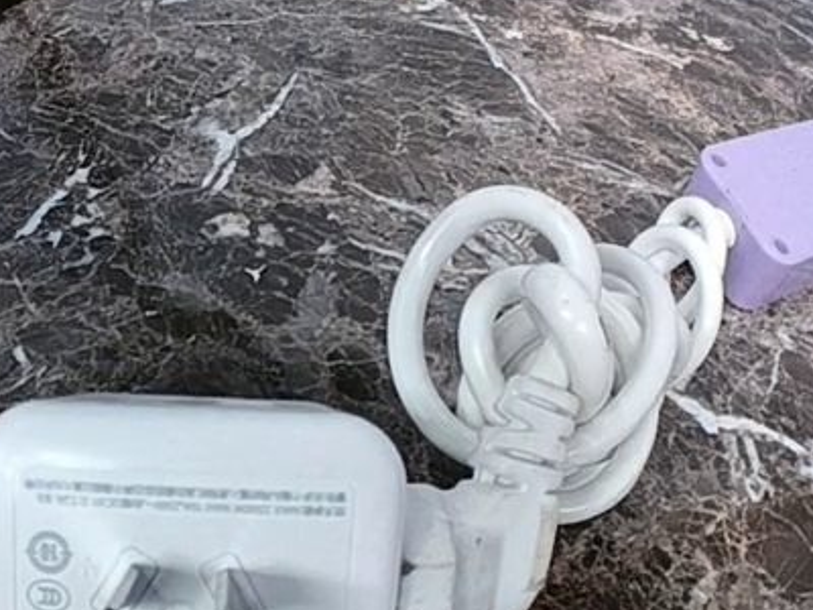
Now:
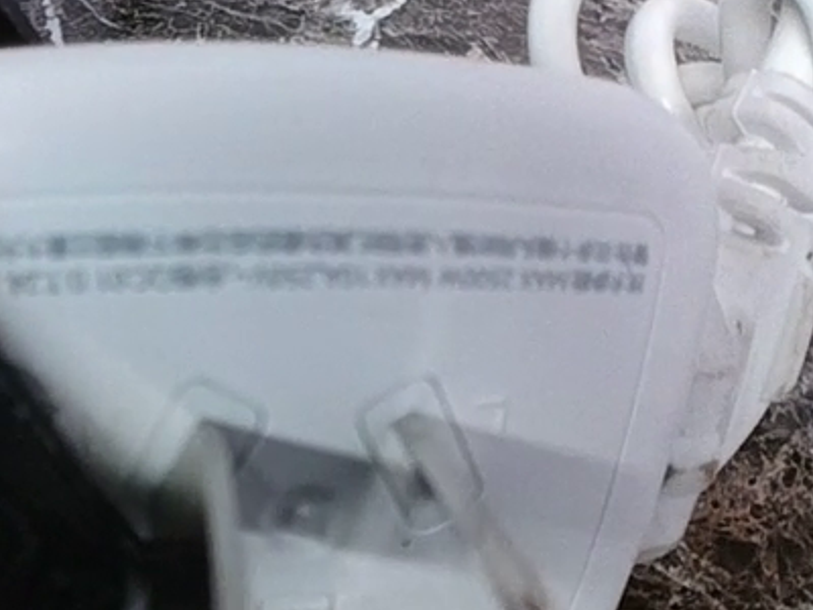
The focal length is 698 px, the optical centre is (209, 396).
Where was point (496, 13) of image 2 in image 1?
[348, 131]
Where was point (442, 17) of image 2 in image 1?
[297, 136]
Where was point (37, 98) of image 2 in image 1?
moved
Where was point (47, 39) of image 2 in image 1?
out of view
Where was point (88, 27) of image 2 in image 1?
out of view
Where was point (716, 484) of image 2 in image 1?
hidden
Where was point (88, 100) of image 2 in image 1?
moved
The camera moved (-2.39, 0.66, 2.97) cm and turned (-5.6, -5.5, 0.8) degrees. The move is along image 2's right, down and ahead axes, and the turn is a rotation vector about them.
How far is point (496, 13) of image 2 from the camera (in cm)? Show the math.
Match in image 1: (348, 131)
Lens distortion: too large to triangulate
Depth ≈ 19.6 cm
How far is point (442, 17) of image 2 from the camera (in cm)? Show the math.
Match in image 1: (297, 136)
Lens distortion: too large to triangulate
Depth ≈ 20.1 cm
